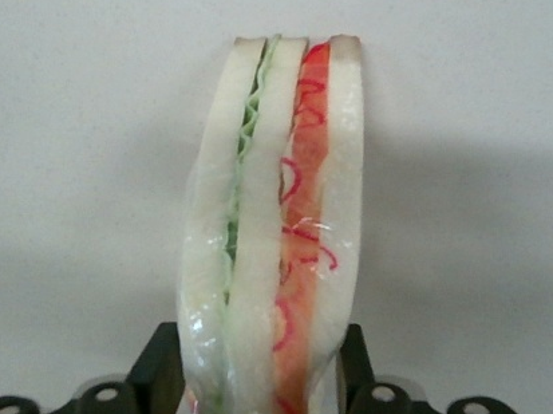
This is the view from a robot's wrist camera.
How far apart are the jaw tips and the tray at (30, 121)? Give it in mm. 127 millimeters
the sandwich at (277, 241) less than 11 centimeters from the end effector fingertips yes
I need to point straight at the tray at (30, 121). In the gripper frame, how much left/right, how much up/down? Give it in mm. left: 94 millimeters, up: 68 millimeters
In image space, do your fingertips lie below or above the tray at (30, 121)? below
